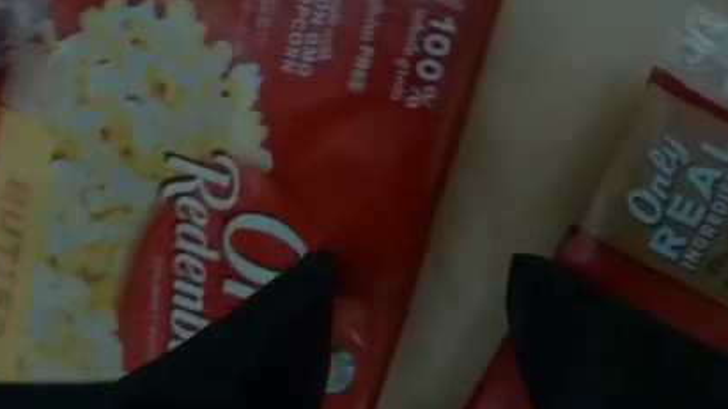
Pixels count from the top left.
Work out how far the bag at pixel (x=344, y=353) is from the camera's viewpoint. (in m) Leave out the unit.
0.110
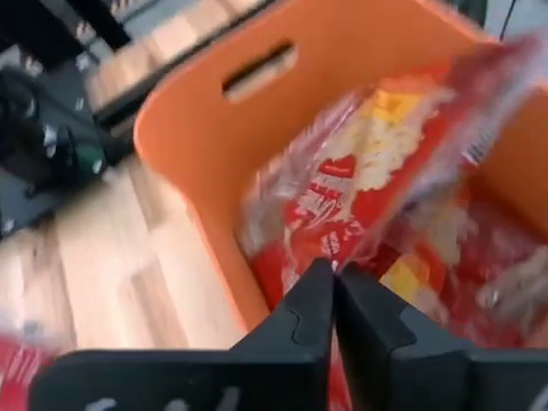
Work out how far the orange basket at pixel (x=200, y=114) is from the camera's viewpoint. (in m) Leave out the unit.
0.260
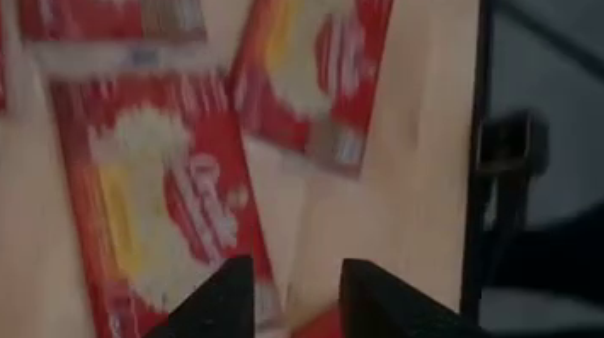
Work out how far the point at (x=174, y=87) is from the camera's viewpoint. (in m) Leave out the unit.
0.318
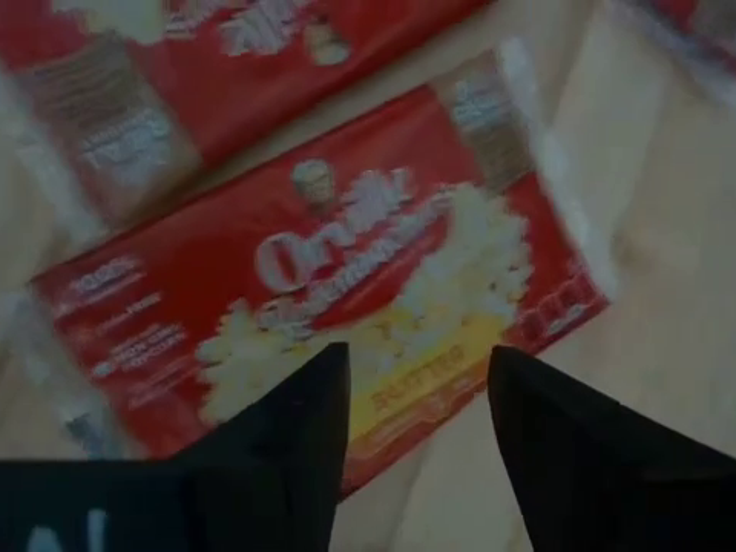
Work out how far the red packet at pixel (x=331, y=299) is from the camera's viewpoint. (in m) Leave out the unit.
0.148
